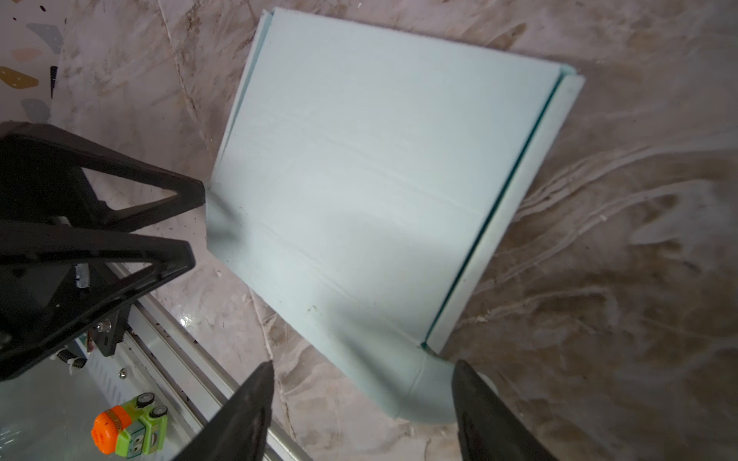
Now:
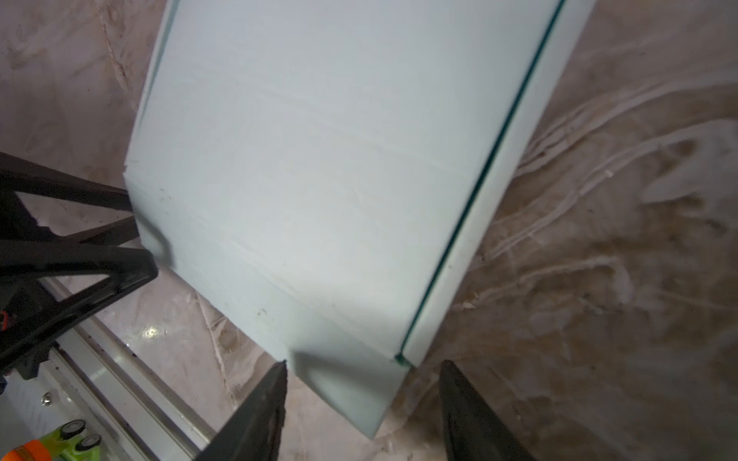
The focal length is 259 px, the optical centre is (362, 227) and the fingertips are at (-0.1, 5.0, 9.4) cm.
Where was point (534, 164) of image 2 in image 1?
[541, 206]
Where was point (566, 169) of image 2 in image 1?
[567, 212]
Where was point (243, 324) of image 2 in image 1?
[293, 319]
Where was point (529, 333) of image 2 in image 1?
[532, 345]
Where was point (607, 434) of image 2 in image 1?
[596, 433]
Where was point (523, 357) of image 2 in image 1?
[527, 365]
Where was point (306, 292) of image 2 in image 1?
[354, 292]
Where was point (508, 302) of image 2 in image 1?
[515, 319]
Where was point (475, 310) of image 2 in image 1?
[487, 323]
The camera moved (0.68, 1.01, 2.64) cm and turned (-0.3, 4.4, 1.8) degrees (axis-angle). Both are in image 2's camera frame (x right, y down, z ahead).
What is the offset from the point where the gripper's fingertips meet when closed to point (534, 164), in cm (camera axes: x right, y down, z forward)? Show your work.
Same point in image 1: (541, 206)
Lens distortion: small, but non-square pixels can throw off triangulation
Estimated depth ≈ 9.8 cm
Right of the camera ≈ 6.5 cm
Down from the camera ≈ -2.2 cm
From the fingertips = (right, down, depth) - fingertips = (6.5, -2.2, 9.8) - (-0.1, 5.0, 9.4) = (6.6, -7.2, 0.4) cm
Between the fingers? no
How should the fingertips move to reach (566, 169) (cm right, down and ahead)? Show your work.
Same point in image 1: (567, 212)
Lens distortion: small, but non-square pixels can throw off triangulation
Estimated depth ≈ 9.4 cm
Right of the camera = (x - centre x) × depth / focal length = (566 - 362) × 9.4 / 259 = 7.4 cm
Down from the camera = (y - centre y) × depth / focal length = (169 - 227) × 9.4 / 259 = -2.1 cm
From the fingertips = (right, down, depth) - fingertips = (7.4, -2.1, 9.4) - (-0.1, 5.0, 9.4) = (7.5, -7.1, 0.0) cm
Between the fingers? no
